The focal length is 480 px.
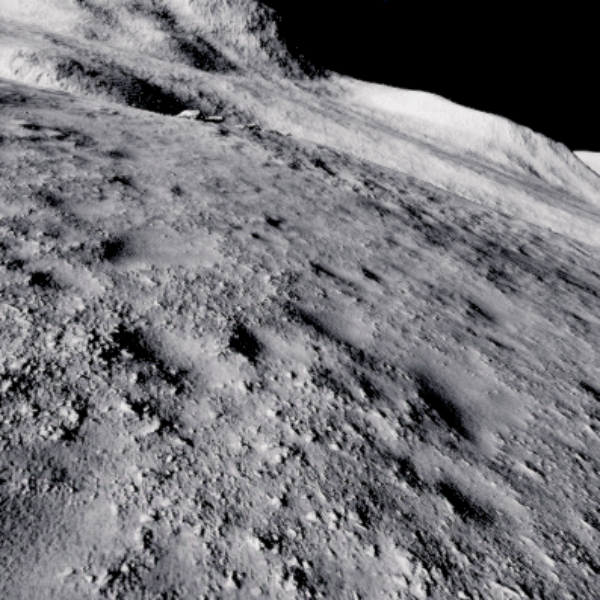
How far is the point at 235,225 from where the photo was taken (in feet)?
27.7

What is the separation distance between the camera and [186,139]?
16.1m

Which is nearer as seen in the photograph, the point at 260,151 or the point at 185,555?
the point at 185,555

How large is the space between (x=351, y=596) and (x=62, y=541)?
4.71 ft

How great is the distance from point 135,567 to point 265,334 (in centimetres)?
289

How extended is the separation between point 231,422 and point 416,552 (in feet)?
4.82

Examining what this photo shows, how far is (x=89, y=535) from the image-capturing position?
2.21 m

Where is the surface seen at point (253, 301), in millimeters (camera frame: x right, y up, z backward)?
(-540, -35, -5561)

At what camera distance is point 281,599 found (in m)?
2.20

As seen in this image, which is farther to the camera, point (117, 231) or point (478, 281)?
point (478, 281)

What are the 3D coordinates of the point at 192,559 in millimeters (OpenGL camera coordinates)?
(-531, -1288, -2261)

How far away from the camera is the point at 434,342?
20.2 ft

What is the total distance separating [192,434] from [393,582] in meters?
1.52

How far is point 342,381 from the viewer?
439 centimetres

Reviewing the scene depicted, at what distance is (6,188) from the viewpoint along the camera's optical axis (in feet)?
22.0

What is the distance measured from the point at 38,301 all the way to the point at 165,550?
2795mm

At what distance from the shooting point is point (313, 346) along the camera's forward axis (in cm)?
490

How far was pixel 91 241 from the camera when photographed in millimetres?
5886

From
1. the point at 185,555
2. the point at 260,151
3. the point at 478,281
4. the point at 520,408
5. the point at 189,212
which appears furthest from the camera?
the point at 260,151

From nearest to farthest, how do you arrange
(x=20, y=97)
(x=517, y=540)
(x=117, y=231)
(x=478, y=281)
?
(x=517, y=540) → (x=117, y=231) → (x=478, y=281) → (x=20, y=97)

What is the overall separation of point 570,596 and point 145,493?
8.43ft

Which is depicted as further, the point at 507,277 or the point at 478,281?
the point at 507,277

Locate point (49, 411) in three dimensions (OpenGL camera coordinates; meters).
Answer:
(-1.58, -0.71, -2.95)
